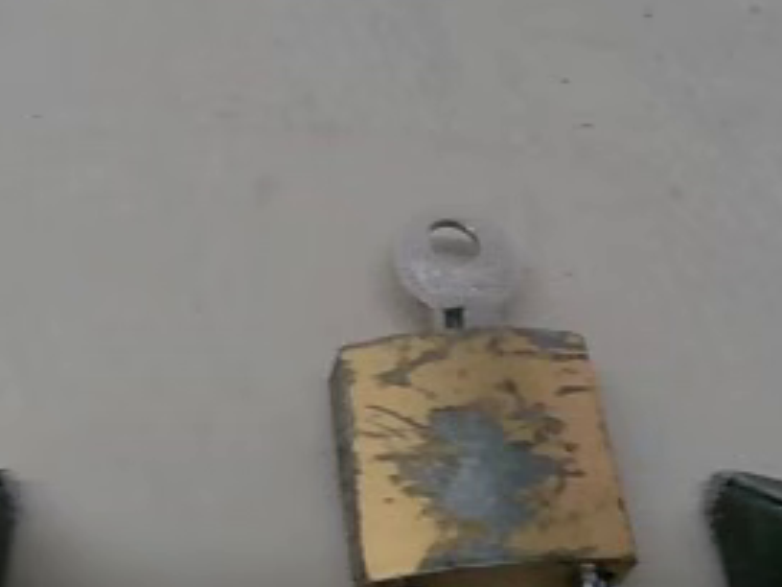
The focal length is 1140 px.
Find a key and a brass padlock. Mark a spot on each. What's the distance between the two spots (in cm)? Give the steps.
Key: at (452, 274), depth ≈ 11.5 cm
Brass padlock: at (481, 464), depth ≈ 10.0 cm
Difference in the image plane ≈ 1.9 cm
Depth difference = 11.5 - 10.0 = 1.5 cm
Distance = √(difference in the image plane² + depth difference²) = √(1.9² + 1.5²) = 2.4 cm
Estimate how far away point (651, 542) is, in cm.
10.5
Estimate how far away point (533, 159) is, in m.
0.124
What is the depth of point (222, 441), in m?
0.109
